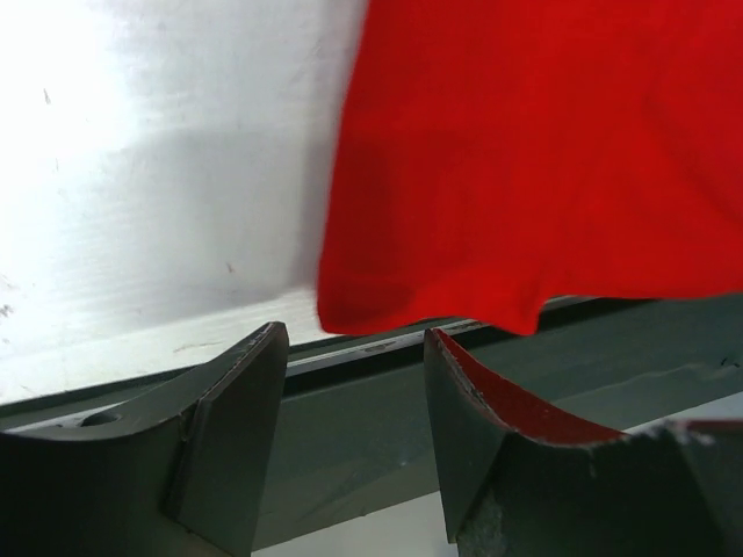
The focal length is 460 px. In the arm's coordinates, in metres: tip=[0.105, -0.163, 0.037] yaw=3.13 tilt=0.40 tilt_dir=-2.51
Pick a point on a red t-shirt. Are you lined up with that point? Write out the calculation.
Red t-shirt: pixel (538, 150)
Spot straight below the gripper: (336, 295)
Offset right in the image ≈ 0.071 m
Offset up in the image ≈ 0.046 m
Image right, in the arm's axes = (cos(yaw), sin(yaw)) = (cos(3.13), sin(3.13)) = (-1.000, 0.012)
Image up, in the arm's axes = (-sin(yaw), cos(yaw)) = (-0.012, -1.000)
Move = offset right × image right + offset up × image up = 0.071 × (-1.000, 0.012) + 0.046 × (-0.012, -1.000) = (-0.072, -0.045) m
New position = tip + move = (0.105, -0.163) + (-0.072, -0.045) = (0.033, -0.208) m
Distance to move = √((-0.072)² + (-0.045)²) = 0.085 m
Lined up (within 0.02 m)? 0.085 ≥ 0.02, so no
